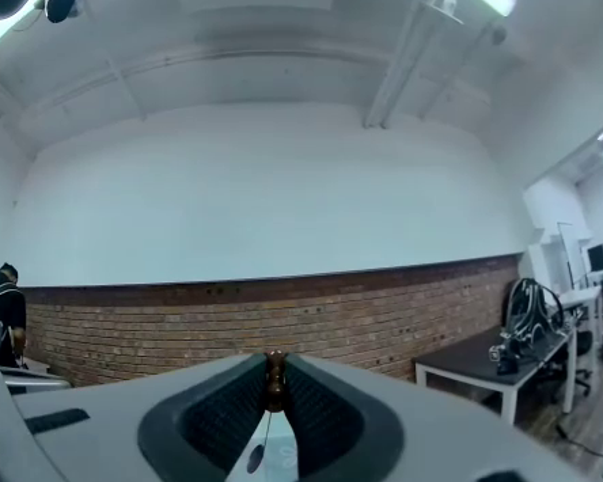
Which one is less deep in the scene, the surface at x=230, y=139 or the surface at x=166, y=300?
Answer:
The surface at x=166, y=300
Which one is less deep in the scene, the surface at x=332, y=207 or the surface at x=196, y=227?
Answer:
The surface at x=196, y=227
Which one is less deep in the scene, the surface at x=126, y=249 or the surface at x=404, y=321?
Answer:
The surface at x=126, y=249
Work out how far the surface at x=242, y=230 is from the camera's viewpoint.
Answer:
1.25 metres
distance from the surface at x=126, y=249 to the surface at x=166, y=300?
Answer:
0.45 metres
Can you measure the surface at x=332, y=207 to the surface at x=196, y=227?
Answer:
0.92 metres
